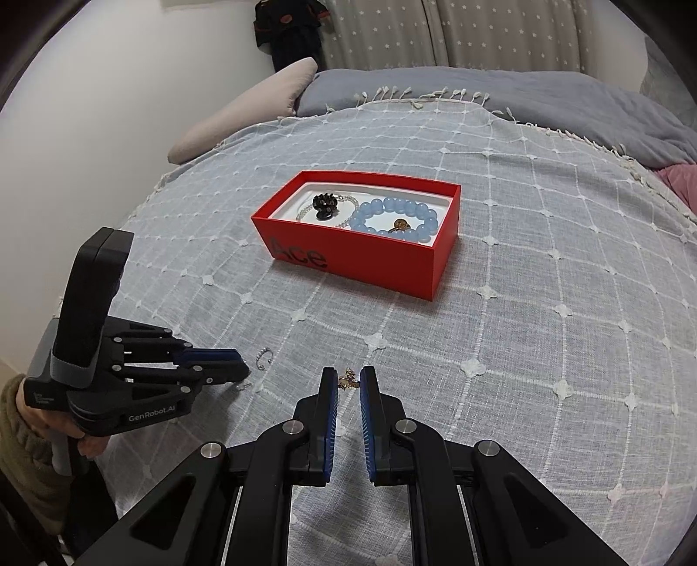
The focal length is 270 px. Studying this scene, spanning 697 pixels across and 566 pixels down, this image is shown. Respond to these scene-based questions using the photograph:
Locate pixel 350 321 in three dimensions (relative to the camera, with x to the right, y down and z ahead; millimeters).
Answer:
(1, 12, 215)

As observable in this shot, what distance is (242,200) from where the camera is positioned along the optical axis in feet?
1.331

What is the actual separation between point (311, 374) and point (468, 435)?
0.390 feet

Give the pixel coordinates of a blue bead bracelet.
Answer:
(394, 219)

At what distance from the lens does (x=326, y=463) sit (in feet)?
0.222

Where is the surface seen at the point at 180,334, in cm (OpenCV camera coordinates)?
(-18.4, 3.1, 25.0)

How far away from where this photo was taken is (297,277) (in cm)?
26.0

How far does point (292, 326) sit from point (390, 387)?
0.097 meters

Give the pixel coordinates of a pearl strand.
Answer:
(344,206)

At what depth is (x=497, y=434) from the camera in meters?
0.136

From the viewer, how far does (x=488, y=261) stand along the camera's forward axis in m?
0.221

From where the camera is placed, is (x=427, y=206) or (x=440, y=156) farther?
(x=440, y=156)

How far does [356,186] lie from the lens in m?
0.257

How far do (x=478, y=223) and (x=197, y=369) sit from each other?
29.2 cm

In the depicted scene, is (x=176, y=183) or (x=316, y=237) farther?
(x=176, y=183)

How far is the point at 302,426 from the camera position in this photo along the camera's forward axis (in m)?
0.077

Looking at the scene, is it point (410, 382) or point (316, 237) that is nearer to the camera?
point (410, 382)

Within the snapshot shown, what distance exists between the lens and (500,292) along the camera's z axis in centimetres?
19.8

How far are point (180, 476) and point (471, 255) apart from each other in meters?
0.256
